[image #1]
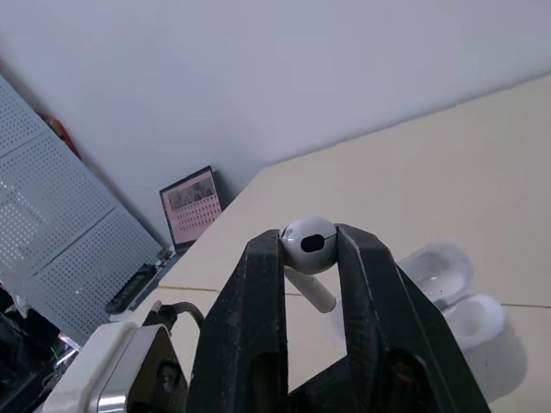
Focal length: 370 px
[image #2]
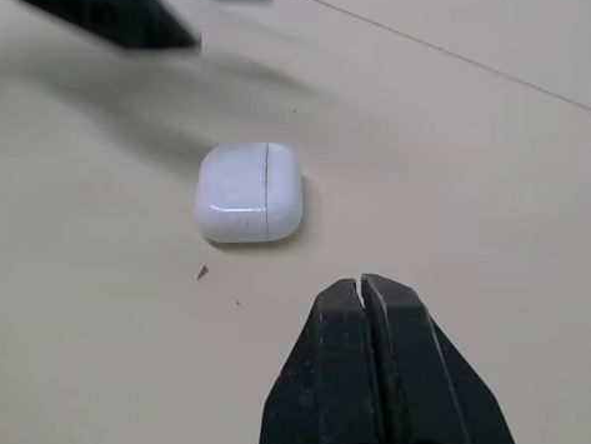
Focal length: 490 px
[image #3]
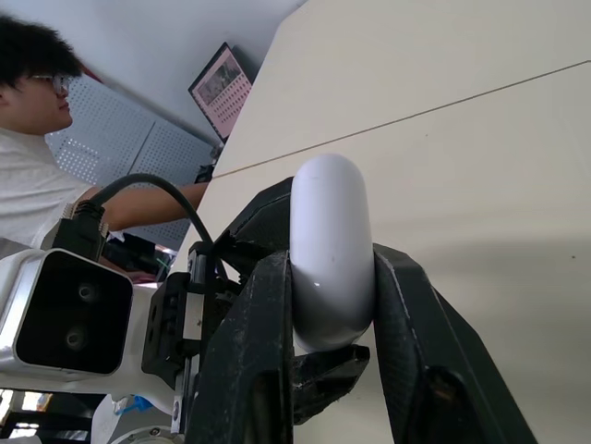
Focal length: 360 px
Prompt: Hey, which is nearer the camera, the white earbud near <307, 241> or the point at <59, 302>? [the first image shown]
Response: the white earbud near <307, 241>

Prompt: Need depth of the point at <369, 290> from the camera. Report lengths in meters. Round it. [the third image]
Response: 0.08 metres

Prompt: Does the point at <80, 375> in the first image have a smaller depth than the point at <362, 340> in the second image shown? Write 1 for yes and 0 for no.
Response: 0

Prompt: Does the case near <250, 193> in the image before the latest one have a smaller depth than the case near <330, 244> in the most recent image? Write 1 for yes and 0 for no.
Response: 0

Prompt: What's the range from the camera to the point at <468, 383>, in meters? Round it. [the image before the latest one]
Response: 0.07 metres

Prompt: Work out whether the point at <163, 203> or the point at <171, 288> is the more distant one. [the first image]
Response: the point at <163, 203>

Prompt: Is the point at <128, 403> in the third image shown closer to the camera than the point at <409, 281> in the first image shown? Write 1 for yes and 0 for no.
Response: 0

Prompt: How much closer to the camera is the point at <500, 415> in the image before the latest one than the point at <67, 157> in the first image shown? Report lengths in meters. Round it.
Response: 1.06 metres

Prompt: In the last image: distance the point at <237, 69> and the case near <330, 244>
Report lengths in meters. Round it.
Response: 0.89 metres

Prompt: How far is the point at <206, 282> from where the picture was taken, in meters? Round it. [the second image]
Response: 0.19 metres

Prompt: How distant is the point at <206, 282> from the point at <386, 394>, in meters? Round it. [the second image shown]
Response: 0.13 metres

